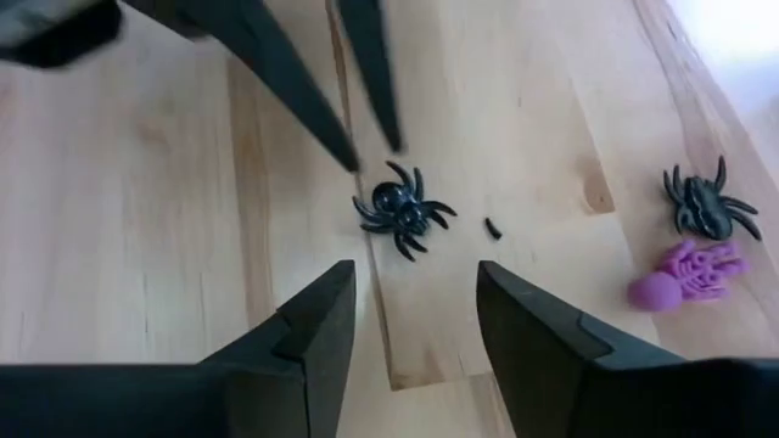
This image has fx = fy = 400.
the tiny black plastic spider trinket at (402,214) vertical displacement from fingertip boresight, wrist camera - up by 0.8 centimetres
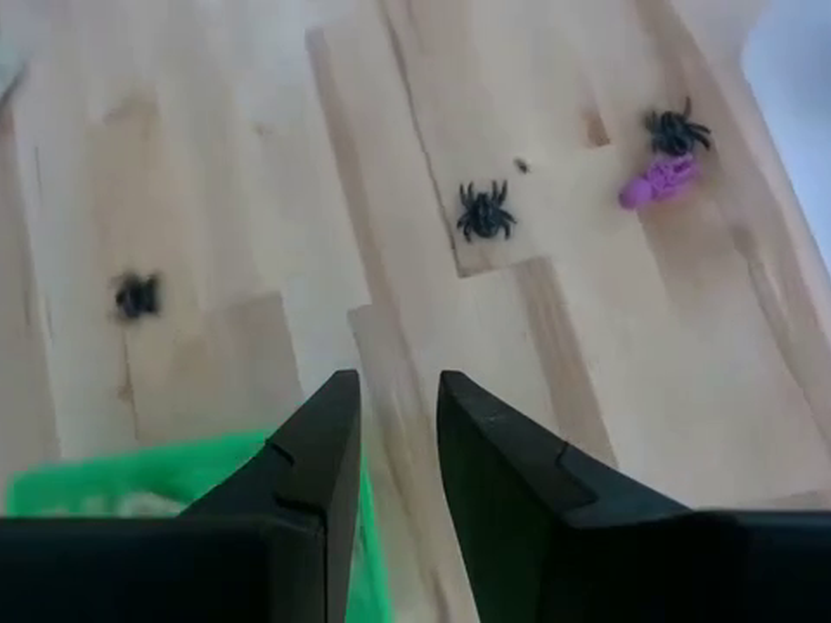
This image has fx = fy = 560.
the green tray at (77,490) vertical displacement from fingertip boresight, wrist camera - down by 11.0 centimetres
